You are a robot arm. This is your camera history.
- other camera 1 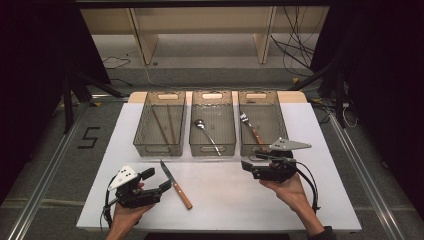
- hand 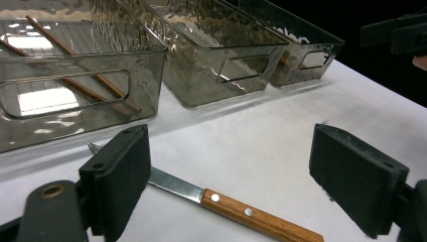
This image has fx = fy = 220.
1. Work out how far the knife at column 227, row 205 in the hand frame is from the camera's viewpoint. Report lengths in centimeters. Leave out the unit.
16
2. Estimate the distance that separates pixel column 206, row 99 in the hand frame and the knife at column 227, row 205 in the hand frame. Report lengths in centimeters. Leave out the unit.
13
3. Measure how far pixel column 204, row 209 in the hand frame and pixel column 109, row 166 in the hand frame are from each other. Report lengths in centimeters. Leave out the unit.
12
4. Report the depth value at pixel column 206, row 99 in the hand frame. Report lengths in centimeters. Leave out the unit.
26
